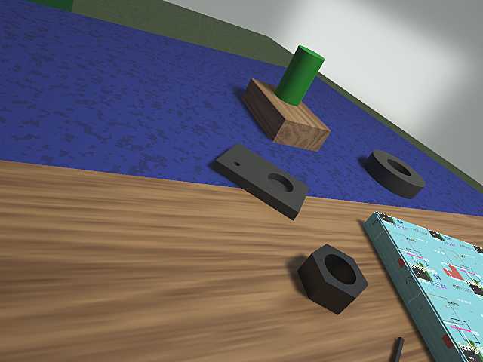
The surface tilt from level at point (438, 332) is 90 deg.
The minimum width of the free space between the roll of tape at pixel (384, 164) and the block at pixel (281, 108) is 7cm.
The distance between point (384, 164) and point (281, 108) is 14cm.
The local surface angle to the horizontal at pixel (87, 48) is 0 deg.
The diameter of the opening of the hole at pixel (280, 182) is 2cm.
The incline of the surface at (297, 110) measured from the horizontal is 0 deg.
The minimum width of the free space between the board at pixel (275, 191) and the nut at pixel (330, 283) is 4cm.
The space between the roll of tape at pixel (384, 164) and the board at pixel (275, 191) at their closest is 14cm.
